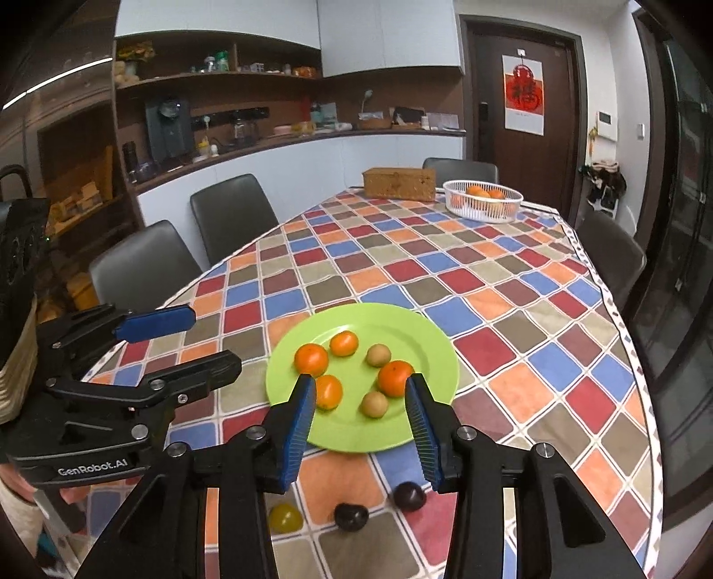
**Question:** how far away is the surface at <555, 119> from the camera in this shot
(Unit: metres) Tell me briefly.
**Answer:** Approximately 1.35 metres.

**Question:** how far away is the surface at <555, 114> from the camera in this shot
(Unit: metres) Answer in a sentence.
**Answer:** It's 1.33 metres away.

**Question:** Depth to the surface at <292, 119>, please. (Unit: metres) Tell me briefly.
**Answer:** Close to 1.79 metres.

**Question:** Between the surface at <180, 293> and the surface at <359, 452>, which is at greater depth? Tell me briefly.
**Answer:** The surface at <180, 293>, I'd say.

